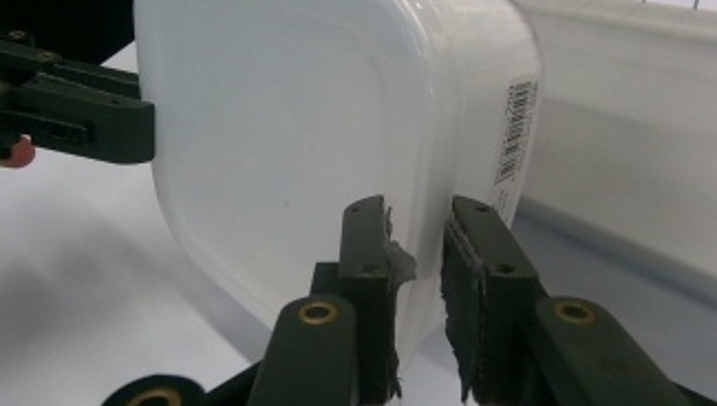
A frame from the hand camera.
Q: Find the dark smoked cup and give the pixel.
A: The camera can't see the dark smoked cup from here.
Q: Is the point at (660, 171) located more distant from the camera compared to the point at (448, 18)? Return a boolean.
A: true
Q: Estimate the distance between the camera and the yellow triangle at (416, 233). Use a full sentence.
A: No yellow triangle in view, so I can't say.
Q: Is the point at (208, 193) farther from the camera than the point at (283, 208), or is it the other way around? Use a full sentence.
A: As for the point at (208, 193) and the point at (283, 208), the farther away is the point at (208, 193).
